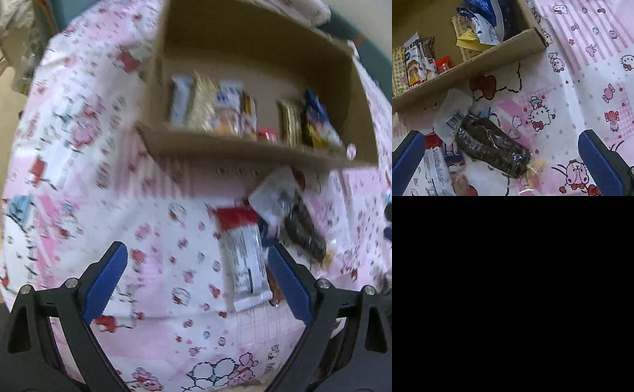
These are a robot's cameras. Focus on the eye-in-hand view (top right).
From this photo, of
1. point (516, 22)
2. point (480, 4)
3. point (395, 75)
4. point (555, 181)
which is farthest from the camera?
point (395, 75)

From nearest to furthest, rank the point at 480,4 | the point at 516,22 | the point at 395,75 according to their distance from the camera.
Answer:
the point at 480,4 → the point at 516,22 → the point at 395,75

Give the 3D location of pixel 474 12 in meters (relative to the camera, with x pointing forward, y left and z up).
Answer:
(0.205, 0.045, 0.100)

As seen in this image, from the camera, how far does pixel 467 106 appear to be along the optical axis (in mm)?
228

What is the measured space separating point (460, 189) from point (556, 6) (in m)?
0.259

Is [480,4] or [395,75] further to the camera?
[395,75]

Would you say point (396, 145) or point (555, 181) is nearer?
point (555, 181)

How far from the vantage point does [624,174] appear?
0.226 ft

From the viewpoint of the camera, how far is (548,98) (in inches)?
8.11

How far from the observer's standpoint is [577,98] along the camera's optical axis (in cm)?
19.1

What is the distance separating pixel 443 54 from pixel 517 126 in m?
0.147

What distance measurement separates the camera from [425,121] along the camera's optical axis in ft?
0.870

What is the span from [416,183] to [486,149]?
14.6 cm

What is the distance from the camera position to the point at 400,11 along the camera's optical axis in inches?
10.86

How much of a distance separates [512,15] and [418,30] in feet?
0.544

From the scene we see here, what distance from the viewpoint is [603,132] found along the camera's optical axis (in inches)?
6.81

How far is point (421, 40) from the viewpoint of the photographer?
0.856 feet

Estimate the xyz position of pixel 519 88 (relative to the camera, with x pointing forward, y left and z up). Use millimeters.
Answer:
(223, -8, 11)

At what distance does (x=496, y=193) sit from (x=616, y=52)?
20.2cm

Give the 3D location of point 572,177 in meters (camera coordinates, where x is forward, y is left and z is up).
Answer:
(0.172, -0.060, -0.080)

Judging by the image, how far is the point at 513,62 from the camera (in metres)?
0.230

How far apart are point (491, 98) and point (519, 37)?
0.368ft

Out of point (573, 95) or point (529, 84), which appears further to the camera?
point (529, 84)
